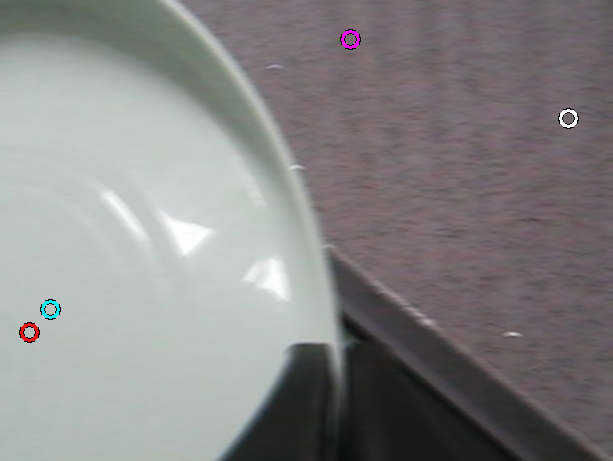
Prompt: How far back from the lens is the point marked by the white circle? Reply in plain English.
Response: It's 48.1 cm away.

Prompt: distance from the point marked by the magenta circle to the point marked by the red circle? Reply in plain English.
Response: 39.9 cm

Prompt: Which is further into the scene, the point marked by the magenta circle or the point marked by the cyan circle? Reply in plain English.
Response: I think the point marked by the magenta circle.

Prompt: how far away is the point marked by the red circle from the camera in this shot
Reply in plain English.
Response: Maybe 14.9 cm.

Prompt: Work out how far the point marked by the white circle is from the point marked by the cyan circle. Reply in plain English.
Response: Straight line: 41.1 cm.

